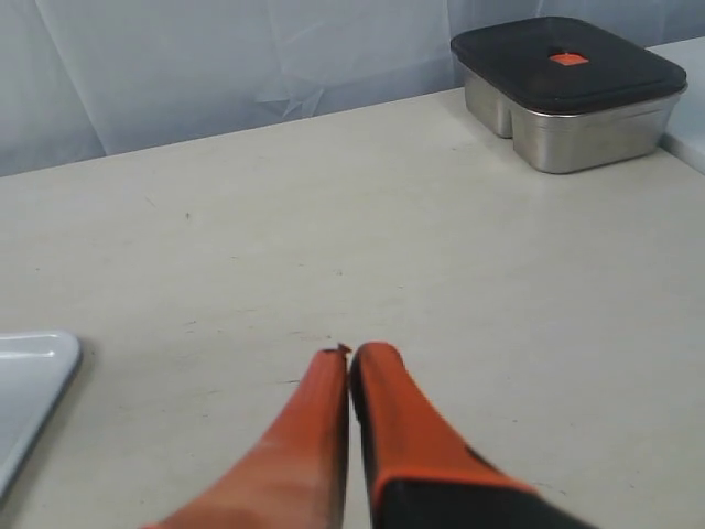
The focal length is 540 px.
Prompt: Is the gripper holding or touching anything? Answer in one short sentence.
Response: No, the gripper doesn't appear to be holding anything.

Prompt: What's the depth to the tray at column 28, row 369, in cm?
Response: Approximately 37.4cm

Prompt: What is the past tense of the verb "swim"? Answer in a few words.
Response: The past tense is "swam".

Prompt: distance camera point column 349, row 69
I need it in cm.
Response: Approximately 66.3cm

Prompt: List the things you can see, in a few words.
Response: Gripper, lidded metal container, tray edge, tabletop, grey sheet

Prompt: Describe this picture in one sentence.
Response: An orange and black gripper reaches over a pale, mostly empty tabletop with a lidded metal container at the back right and the edge of a light grey tray at the left.

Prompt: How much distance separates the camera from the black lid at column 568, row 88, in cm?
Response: Approximately 46.5cm

